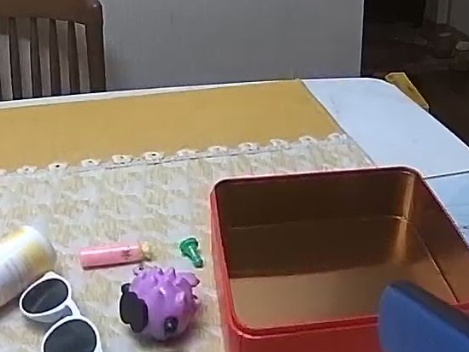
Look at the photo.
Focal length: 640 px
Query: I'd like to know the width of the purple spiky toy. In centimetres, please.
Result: approx. 5.5 centimetres
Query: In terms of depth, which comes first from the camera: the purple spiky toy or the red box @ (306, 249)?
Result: the purple spiky toy
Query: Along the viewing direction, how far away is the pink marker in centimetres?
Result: approx. 52.9 centimetres
